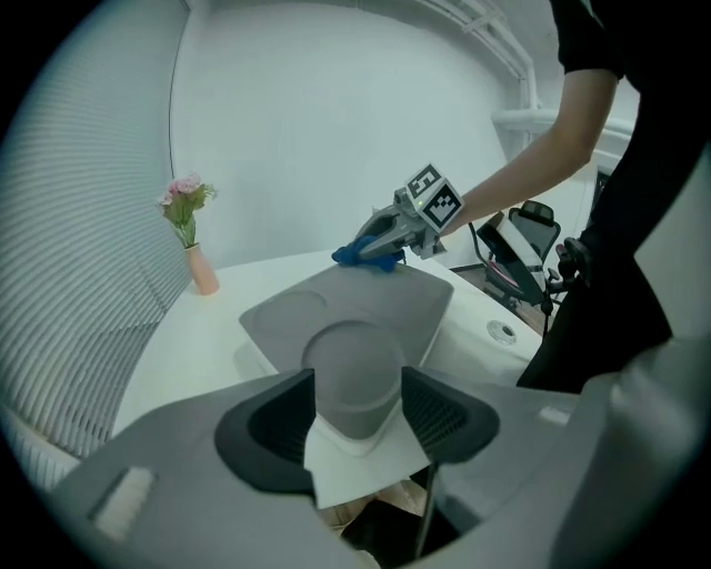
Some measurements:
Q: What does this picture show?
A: A person uses a hand-held gripper to hold a blue cloth on a grey-topped object on a white table, with a vase of pink flowers nearby.
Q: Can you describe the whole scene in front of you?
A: You are looking over a white table in a room with pale walls and a slatted blind on the left. A flat grey-topped object with round markings sits on the table, and a gripper held by a person in black presses a blue cloth against its far edge. A vase of pink flowers stands to the left, and an office chair is in the background on the right.
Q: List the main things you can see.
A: Grey-topped object, blue cloth, flower vase, white table, grippers, person, office chair
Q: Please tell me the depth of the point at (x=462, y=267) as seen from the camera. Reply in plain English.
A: Relative to the camera, the point at (x=462, y=267) sits at a depth of 2200 mm.
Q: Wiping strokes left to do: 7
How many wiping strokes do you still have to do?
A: 7 strokes
